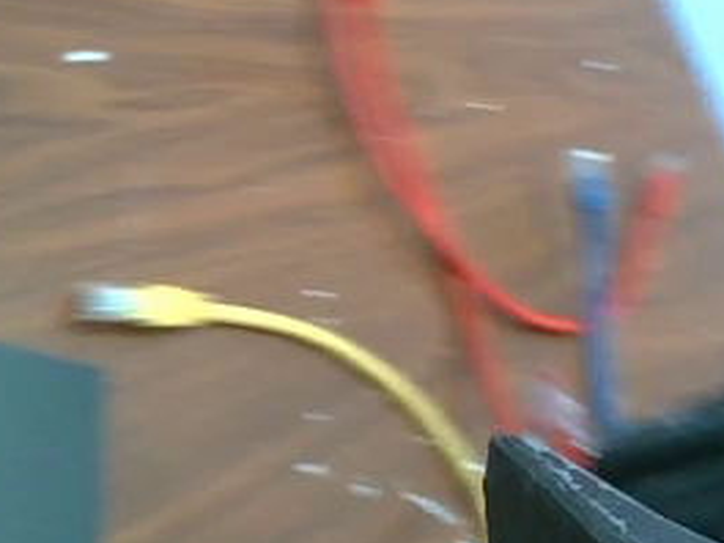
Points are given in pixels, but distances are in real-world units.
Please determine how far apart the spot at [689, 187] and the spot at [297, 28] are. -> 32.2 cm
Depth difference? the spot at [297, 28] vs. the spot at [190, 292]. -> 10.5 cm
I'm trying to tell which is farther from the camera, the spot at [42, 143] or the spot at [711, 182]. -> the spot at [711, 182]
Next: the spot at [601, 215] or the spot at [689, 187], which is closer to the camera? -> the spot at [601, 215]
